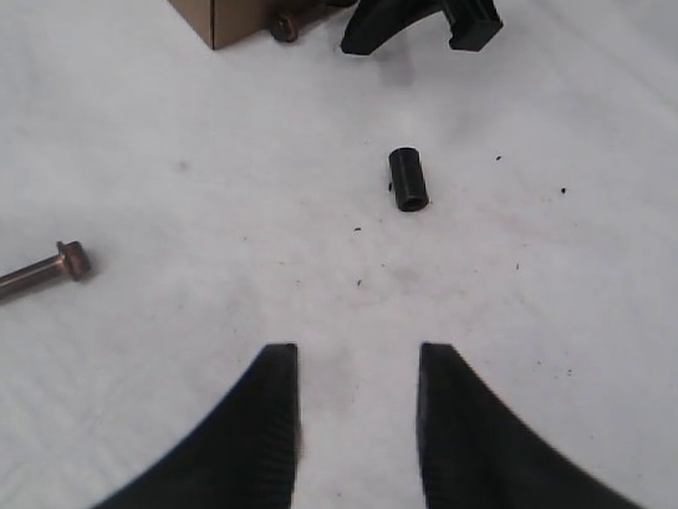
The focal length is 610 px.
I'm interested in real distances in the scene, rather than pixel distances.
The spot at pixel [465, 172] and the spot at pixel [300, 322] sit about 5.5 inches from each other.
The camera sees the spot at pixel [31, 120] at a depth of 13.0 inches.
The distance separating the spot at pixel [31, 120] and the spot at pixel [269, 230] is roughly 5.5 inches.
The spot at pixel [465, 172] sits 14.4 inches from the camera.
